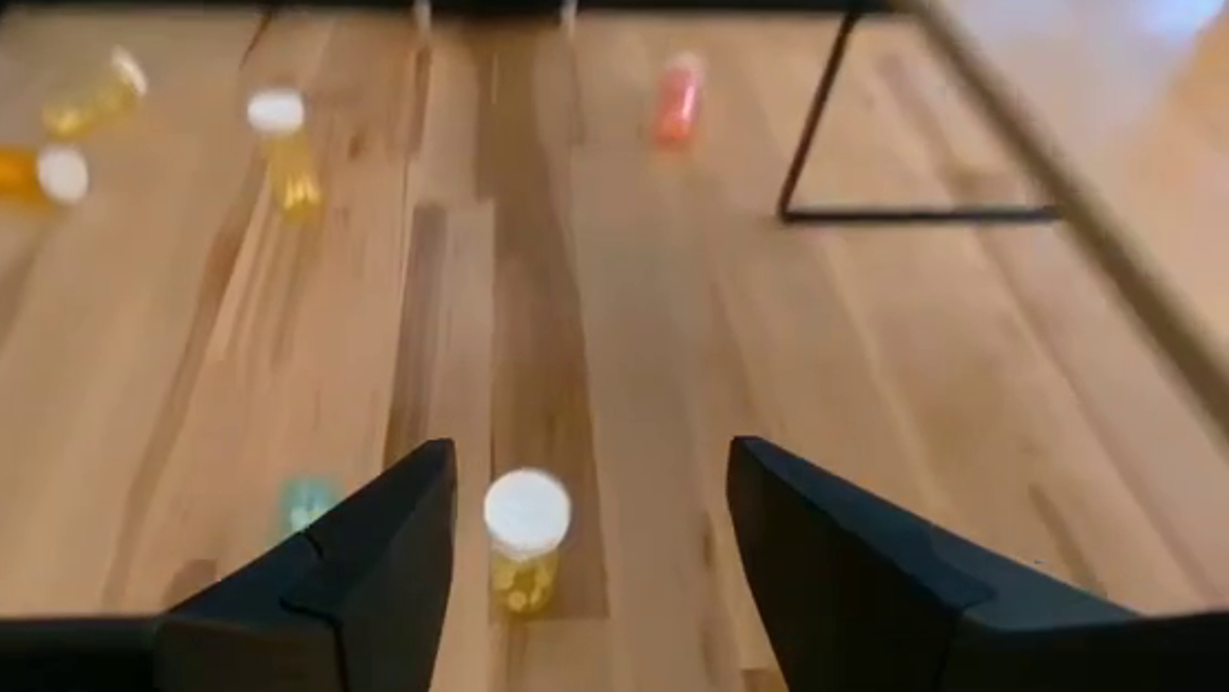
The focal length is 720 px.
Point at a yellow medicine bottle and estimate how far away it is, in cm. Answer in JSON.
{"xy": [529, 500], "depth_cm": 22.0}
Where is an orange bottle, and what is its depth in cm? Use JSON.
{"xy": [681, 80], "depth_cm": 45.4}
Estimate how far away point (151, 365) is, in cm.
32.4
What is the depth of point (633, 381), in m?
0.327
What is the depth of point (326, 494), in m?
0.282
